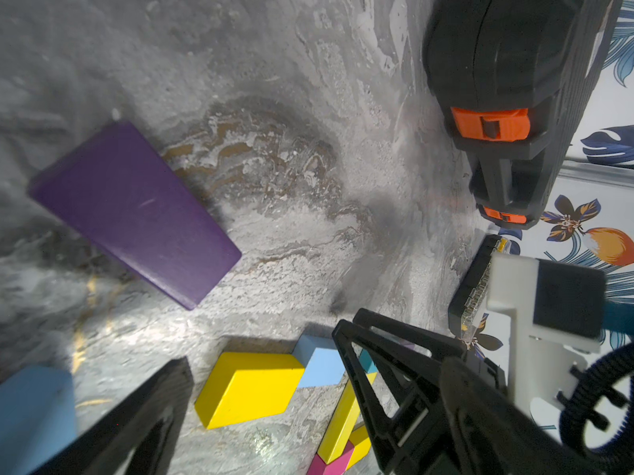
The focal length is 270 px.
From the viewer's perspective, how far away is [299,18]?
0.365 feet

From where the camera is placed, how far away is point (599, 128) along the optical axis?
53.0 cm

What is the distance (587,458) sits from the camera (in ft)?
0.43

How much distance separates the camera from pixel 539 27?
136 millimetres

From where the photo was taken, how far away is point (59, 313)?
8.7 centimetres

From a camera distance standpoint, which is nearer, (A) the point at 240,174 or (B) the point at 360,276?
(A) the point at 240,174

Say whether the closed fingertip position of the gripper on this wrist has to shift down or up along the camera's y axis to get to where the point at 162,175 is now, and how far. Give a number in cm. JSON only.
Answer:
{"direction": "up", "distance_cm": 6.4}

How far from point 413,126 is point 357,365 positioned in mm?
182

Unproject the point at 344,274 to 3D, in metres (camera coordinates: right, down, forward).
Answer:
(0.020, 0.026, 0.204)

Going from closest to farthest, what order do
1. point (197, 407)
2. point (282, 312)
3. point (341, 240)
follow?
1. point (197, 407)
2. point (282, 312)
3. point (341, 240)

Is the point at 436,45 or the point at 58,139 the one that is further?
the point at 436,45

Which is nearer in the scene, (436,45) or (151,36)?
(151,36)

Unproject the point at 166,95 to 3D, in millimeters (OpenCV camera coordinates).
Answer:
(-50, -45, 87)

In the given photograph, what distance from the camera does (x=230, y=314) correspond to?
138mm

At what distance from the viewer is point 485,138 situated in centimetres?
21.7

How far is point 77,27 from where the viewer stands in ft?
0.22

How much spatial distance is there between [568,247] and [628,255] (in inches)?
3.68

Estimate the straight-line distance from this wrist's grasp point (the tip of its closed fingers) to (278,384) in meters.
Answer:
0.08

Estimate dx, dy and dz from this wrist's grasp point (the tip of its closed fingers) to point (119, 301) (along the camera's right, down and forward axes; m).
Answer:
(-0.072, -0.024, 0.001)

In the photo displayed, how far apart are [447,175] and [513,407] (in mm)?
262

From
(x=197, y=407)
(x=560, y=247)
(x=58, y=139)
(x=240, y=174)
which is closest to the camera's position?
(x=58, y=139)

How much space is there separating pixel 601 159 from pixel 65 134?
2.976ft

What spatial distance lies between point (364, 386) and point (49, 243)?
0.676 feet

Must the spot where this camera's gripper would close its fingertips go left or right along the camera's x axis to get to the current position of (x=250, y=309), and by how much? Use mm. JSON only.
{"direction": "left", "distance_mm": 36}

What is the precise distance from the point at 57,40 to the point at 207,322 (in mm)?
108

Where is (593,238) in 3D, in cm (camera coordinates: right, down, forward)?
(63.2, 0.1, 61.2)

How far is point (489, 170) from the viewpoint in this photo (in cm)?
27.3
